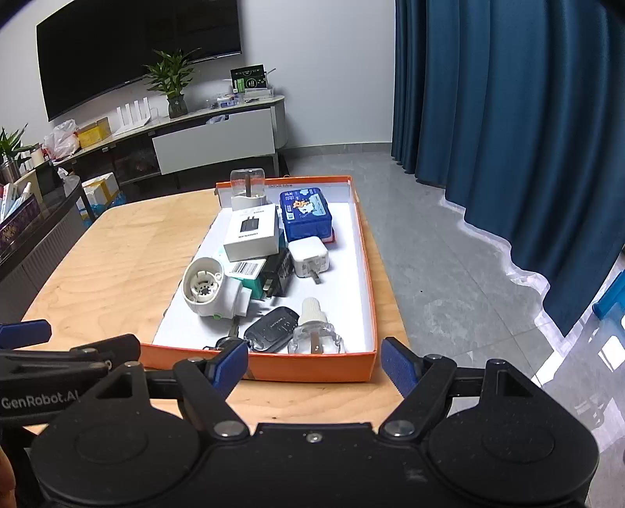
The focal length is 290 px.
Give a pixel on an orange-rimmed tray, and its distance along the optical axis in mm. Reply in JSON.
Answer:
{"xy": [313, 367], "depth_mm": 220}

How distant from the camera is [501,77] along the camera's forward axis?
65.9cm

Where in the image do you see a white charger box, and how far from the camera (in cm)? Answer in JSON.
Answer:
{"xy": [254, 235], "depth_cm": 31.3}

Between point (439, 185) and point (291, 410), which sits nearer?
point (291, 410)

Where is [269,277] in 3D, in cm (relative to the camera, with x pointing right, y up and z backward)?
(-5.0, -0.3, -30.6)

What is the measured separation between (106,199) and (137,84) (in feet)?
2.380

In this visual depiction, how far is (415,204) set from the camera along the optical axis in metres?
1.236

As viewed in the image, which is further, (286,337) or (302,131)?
(302,131)

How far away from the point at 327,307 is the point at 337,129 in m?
1.640

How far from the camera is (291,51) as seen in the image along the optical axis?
1264 millimetres

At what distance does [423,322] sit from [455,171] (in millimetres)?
774

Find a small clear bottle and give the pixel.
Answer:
[316, 332]

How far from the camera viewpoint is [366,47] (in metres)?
1.258

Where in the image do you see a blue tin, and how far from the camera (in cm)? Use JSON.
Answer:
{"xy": [307, 215], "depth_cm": 34.6}

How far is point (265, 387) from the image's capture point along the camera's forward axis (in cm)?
23.6

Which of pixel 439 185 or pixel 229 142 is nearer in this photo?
pixel 229 142

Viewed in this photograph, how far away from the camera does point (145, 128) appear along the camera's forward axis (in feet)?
3.813

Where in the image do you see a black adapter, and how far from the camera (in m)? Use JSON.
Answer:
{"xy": [279, 276], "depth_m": 0.311}

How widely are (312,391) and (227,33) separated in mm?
1693

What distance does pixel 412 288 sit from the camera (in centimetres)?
84.5

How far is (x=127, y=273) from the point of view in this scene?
1.187ft

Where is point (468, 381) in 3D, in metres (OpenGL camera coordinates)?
(0.048, -0.033, -0.079)

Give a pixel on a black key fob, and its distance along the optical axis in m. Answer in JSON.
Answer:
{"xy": [272, 328], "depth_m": 0.258}
